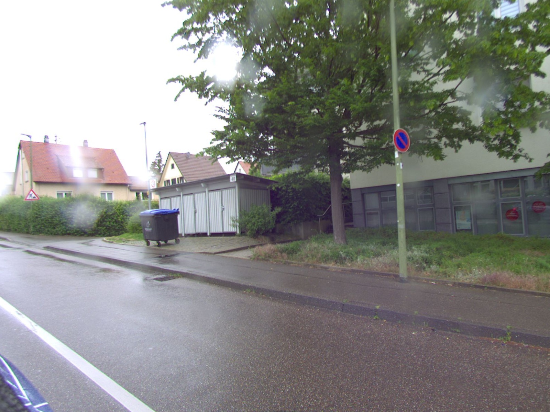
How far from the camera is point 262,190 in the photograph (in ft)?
45.1

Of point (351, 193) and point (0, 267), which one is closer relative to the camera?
point (0, 267)

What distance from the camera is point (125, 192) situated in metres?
45.1

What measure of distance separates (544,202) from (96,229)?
22568 millimetres

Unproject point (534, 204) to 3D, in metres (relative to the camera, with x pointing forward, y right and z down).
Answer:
(9.83, 7.60, -0.05)

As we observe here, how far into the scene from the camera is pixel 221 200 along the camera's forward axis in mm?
13222

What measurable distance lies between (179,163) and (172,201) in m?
41.4

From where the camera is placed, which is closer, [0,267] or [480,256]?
[480,256]

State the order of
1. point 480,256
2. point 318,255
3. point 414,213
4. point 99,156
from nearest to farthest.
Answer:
point 480,256 → point 318,255 → point 414,213 → point 99,156

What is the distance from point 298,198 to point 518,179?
7227 millimetres

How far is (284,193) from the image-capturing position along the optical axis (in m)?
13.8

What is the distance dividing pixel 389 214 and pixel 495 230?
350 centimetres

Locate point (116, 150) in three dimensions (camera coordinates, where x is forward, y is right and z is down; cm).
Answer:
(5143, -2337, -795)

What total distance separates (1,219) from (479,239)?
30.8 meters

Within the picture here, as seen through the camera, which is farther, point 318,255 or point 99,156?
point 99,156

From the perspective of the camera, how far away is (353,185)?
13353 millimetres

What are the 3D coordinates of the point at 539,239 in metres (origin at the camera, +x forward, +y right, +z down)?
(9.41, 7.43, 0.90)

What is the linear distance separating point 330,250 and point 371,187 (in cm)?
529

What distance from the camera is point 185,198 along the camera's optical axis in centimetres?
1476

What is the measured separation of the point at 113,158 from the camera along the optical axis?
47.3 metres

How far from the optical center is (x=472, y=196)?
10875 mm

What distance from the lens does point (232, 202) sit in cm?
1287

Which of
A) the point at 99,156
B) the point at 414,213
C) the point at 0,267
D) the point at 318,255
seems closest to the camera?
the point at 318,255
